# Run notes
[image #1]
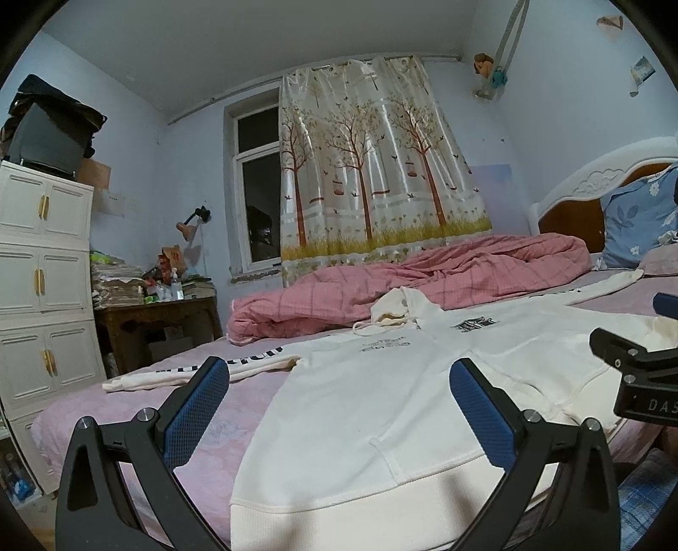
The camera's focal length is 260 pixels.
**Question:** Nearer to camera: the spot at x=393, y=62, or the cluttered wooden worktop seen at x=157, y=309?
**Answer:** the cluttered wooden worktop seen at x=157, y=309

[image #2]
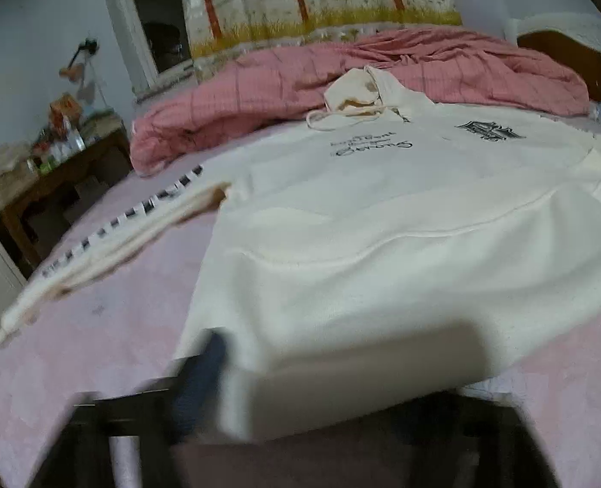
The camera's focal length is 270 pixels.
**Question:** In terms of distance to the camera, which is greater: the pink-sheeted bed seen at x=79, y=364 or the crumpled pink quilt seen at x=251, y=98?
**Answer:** the crumpled pink quilt

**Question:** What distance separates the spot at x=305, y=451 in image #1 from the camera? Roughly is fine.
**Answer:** ~0.2 meters

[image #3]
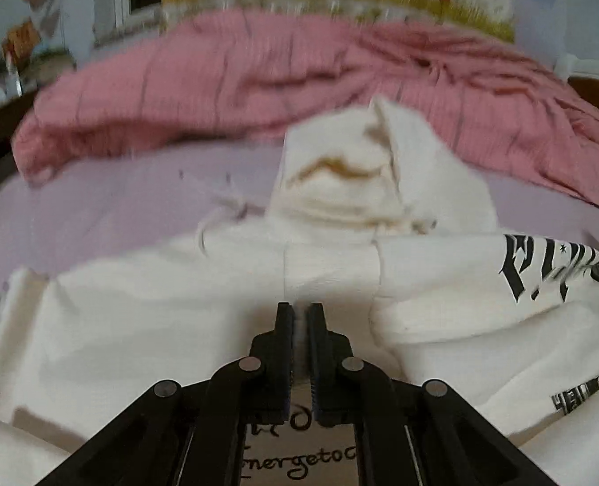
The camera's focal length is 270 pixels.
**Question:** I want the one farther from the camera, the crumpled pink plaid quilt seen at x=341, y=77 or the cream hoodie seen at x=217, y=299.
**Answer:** the crumpled pink plaid quilt

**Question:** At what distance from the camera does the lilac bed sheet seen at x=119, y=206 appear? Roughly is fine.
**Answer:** ~0.3 meters

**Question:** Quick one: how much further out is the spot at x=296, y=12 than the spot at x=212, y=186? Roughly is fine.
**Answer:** ~0.4 meters

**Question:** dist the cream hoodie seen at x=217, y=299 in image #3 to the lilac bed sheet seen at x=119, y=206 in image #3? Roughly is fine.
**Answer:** ~0.2 meters

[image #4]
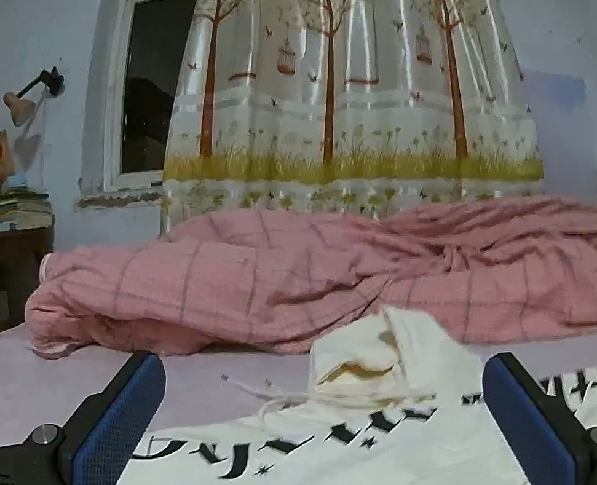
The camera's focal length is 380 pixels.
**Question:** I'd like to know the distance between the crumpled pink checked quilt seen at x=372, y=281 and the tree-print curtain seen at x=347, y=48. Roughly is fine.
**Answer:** ~0.9 meters

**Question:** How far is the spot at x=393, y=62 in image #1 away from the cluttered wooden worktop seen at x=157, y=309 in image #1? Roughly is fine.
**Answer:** ~2.5 meters

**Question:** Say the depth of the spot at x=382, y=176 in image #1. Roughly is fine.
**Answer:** ~1.5 meters

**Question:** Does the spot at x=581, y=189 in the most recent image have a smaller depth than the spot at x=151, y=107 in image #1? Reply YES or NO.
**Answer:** YES

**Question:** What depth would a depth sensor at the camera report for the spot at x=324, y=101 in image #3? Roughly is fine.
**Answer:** ~0.4 meters

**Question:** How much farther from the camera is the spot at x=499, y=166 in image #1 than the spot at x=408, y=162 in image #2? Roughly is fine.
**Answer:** 1.2 meters

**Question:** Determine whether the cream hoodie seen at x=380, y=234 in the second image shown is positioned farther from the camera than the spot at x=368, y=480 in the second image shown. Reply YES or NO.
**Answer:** YES

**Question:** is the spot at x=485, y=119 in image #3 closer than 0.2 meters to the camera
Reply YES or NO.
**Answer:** NO

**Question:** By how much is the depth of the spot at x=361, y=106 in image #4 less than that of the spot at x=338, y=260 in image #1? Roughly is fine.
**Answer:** 0.4 meters

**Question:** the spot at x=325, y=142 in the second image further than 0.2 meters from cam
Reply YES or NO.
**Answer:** YES

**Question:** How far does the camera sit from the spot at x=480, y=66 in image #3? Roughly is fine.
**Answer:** ~0.4 meters

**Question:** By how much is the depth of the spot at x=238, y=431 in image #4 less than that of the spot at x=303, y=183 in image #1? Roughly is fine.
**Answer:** 1.2 meters

